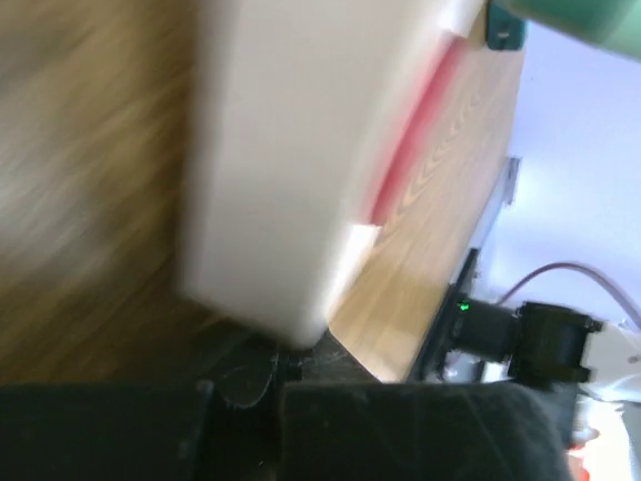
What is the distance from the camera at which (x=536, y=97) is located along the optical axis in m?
0.596

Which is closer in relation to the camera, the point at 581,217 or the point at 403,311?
the point at 403,311

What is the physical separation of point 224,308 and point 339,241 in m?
0.038

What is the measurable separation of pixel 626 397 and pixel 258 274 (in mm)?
394

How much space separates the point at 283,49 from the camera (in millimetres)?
68

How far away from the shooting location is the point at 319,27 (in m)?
0.065

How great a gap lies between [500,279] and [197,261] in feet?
2.749

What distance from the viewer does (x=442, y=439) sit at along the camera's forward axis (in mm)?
31

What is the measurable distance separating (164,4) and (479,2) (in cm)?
27.0

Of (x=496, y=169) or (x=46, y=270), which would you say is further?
(x=496, y=169)

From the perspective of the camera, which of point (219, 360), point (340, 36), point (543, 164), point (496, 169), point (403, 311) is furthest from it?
point (543, 164)

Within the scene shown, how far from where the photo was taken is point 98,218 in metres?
0.081

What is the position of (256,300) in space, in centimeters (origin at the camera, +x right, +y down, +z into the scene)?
(-1.5, 1.4, 10.0)

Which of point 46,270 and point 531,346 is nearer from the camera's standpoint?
point 46,270

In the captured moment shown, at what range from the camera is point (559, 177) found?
0.658 meters

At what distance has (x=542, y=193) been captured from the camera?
68.8 centimetres

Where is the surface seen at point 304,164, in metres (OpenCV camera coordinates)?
(-0.003, -0.013, 0.078)

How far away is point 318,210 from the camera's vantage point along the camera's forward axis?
81 mm

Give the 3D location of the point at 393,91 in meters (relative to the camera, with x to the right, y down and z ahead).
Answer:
(0.011, -0.022, 0.066)

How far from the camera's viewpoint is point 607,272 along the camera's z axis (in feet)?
2.389

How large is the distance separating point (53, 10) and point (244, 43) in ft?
0.096

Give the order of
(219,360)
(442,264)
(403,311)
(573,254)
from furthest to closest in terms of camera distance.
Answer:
(573,254) > (442,264) > (403,311) > (219,360)
